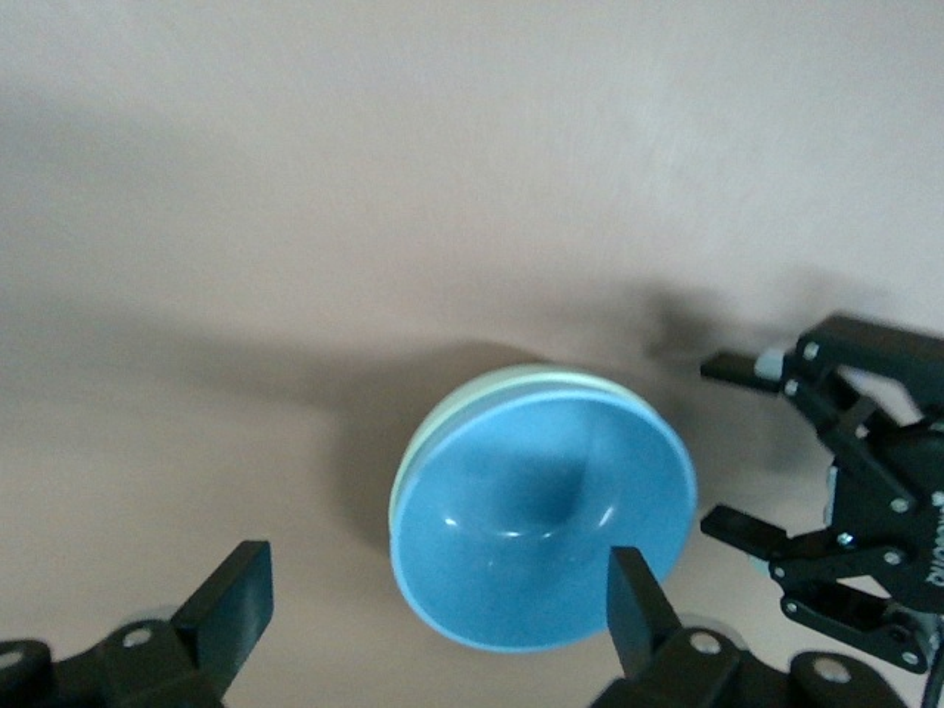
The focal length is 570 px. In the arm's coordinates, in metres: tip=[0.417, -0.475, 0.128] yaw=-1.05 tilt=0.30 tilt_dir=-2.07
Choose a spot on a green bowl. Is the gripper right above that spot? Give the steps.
Green bowl: at (456, 400)
Going straight down, the gripper lands at: (422, 454)
Offset right in the picture ≈ 0.018 m
Offset up in the picture ≈ 0.013 m
Picture right, in the arm's axes = (cos(yaw), sin(yaw)) = (cos(-1.05), sin(-1.05)) = (0.498, -0.867)
Picture up, in the arm's axes = (-sin(yaw), cos(yaw)) = (0.867, 0.498)
Move = offset right · picture right + offset up · picture up = 0.018 · (0.498, -0.867) + 0.013 · (0.867, 0.498) = (0.020, -0.009) m
Target = tip + move = (0.417, -0.475) + (0.020, -0.009) = (0.437, -0.484) m
Distance to move = √(0.020² + (-0.009)²) = 0.022 m
Lined up (within 0.02 m)? 0.022 ≥ 0.02, so no
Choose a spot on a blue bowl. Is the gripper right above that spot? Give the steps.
Blue bowl: at (543, 519)
Going straight down, the gripper lands at: (422, 454)
Offset right in the picture ≈ 0.064 m
Offset up in the picture ≈ -0.069 m
Picture right, in the arm's axes = (cos(yaw), sin(yaw)) = (cos(-1.05), sin(-1.05)) = (0.498, -0.867)
Picture up, in the arm's axes = (-sin(yaw), cos(yaw)) = (0.867, 0.498)
Move = offset right · picture right + offset up · picture up = 0.064 · (0.498, -0.867) + (-0.069) · (0.867, 0.498) = (-0.028, -0.090) m
Target = tip + move = (0.417, -0.475) + (-0.028, -0.090) = (0.389, -0.565) m
Distance to move = √((-0.028)² + (-0.090)²) = 0.094 m
Lined up (within 0.02 m)? 0.094 ≥ 0.02, so no
